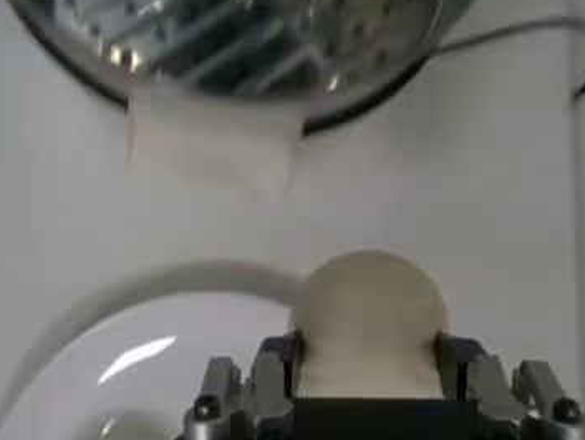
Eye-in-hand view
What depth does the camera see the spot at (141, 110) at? approx. 26.9 cm
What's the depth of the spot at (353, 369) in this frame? approx. 21.8 cm
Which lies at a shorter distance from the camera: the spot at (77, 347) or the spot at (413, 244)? the spot at (77, 347)
